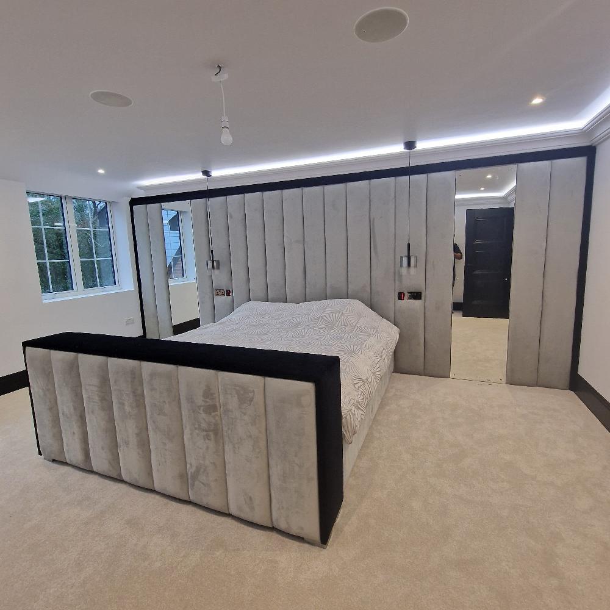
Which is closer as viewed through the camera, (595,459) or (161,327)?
(595,459)

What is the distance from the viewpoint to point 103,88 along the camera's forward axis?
1929mm

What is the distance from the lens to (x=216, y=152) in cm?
326

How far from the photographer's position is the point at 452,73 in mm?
1894

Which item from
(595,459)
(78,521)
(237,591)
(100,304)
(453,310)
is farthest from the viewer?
(100,304)

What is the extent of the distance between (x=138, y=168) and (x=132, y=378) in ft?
9.39

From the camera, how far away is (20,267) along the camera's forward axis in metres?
3.62

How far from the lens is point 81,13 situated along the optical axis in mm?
1338

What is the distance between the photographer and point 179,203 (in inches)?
202

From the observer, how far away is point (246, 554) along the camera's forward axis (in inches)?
60.5

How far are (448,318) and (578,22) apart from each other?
2.46 metres

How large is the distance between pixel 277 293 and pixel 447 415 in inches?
88.6

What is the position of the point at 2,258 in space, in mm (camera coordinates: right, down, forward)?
(-3149, -486, 3473)

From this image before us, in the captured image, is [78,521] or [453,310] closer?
[78,521]

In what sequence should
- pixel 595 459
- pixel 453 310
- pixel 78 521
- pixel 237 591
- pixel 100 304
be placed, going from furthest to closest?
1. pixel 100 304
2. pixel 453 310
3. pixel 595 459
4. pixel 78 521
5. pixel 237 591

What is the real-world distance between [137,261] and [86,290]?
0.78 meters

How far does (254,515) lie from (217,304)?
3.10m

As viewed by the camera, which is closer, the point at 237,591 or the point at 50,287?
the point at 237,591

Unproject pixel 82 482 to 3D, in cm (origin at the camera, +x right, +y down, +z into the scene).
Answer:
(-139, 111, 208)

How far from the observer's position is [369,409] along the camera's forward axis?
8.04 feet

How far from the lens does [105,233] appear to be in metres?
4.83

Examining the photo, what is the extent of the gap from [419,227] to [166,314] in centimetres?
371

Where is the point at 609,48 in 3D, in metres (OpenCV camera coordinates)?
(1.54, -1.30, 1.68)
